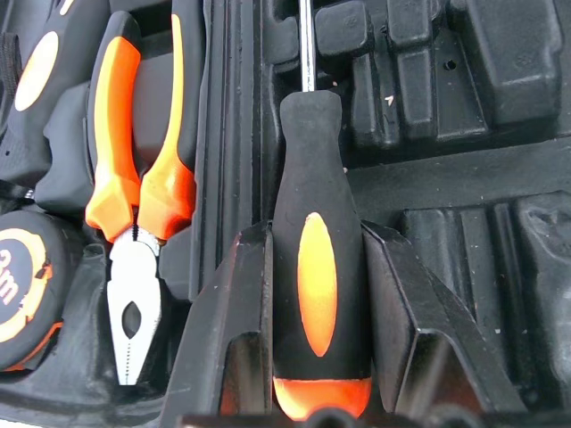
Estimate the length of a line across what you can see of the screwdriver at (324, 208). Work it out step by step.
Physical span: about 1.9 cm
Edge pixels: (275, 210), (355, 208)
Span in the image = sqrt((355 - 275)^2 + (210 - 208)^2) = 80 px
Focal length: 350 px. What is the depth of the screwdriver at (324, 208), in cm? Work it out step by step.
Depth = focal length * physical span / span in the image = 350 * 1.9 / 80 = 8.3 cm
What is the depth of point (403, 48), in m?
0.107
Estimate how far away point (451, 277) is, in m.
0.092
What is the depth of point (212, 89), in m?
0.120
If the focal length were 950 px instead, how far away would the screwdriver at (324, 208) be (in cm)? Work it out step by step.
Depth = focal length * physical span / span in the image = 950 * 1.9 / 80 = 22.6 cm
